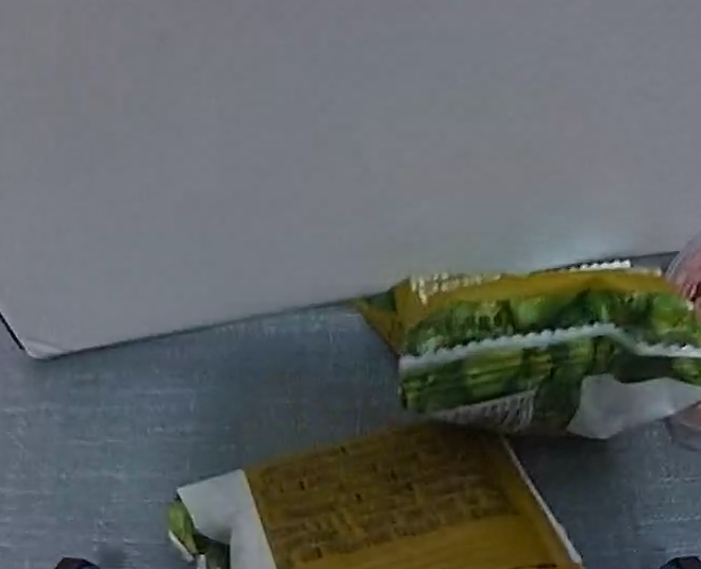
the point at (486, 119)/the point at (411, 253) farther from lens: the point at (411, 253)
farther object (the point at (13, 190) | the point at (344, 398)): the point at (344, 398)
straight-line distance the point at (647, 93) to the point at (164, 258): 4.1 inches
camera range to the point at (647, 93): 4.7 inches
